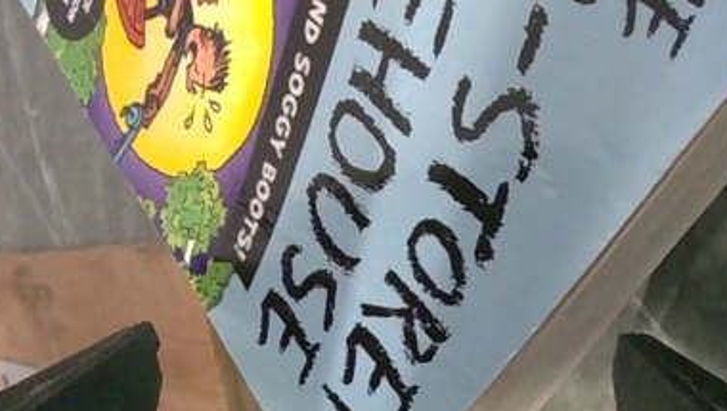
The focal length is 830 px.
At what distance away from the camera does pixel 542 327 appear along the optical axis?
107 millimetres

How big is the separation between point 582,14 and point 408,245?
4.3 cm

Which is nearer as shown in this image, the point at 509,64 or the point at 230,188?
the point at 509,64

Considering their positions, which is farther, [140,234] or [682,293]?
[140,234]

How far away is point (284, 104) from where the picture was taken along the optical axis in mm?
142

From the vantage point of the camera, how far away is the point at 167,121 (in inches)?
6.70

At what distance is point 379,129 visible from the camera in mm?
126

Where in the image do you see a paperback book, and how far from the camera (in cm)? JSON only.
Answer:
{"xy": [450, 73], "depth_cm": 11.4}

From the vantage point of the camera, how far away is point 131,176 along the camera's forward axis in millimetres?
180

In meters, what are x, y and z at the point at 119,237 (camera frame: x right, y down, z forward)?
(-0.100, 0.014, 0.348)

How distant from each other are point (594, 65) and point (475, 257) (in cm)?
3.1

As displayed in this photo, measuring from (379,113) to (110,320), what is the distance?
0.246 m

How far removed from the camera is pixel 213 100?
0.158 meters

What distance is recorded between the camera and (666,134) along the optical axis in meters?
0.091

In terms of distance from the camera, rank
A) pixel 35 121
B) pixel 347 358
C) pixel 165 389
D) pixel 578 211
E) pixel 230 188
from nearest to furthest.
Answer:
pixel 578 211 < pixel 347 358 < pixel 230 188 < pixel 165 389 < pixel 35 121

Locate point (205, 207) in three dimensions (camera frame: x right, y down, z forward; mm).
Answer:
(-30, 0, 162)

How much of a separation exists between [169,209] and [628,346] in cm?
9.3

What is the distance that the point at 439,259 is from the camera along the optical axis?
11.9 centimetres
